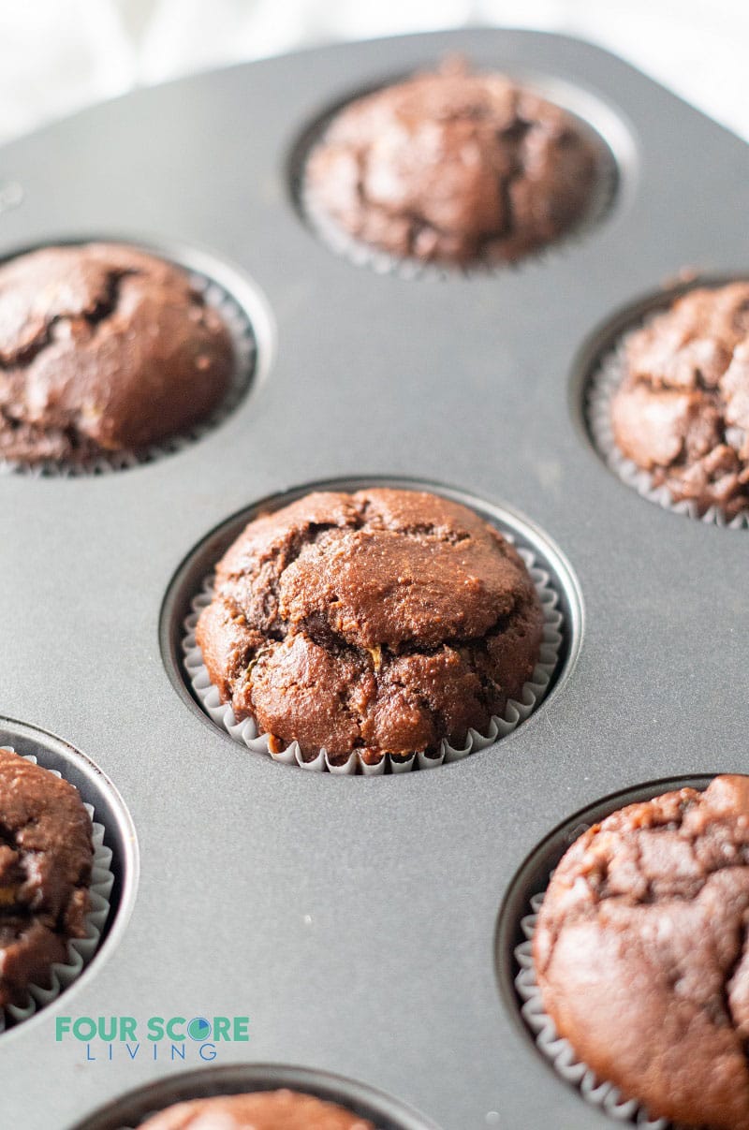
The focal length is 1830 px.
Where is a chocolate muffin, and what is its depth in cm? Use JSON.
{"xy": [372, 625], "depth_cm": 30.7}
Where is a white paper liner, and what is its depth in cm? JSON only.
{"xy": [386, 762], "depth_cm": 30.3}
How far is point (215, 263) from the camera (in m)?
0.38
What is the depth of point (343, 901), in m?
0.28
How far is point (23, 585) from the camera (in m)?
0.33
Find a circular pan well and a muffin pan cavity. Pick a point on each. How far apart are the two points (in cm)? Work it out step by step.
Circular pan well: pixel (485, 509), depth ~ 33.8 cm
Muffin pan cavity: pixel (513, 716), depth ~ 31.0 cm
Gap across the image ~ 3.6 cm
Depth gap = 33.8 - 31.0 = 2.8 cm
Total distance = sqrt(gap across the image**2 + depth gap**2) = sqrt(3.6**2 + 2.8**2) = 4.6 cm
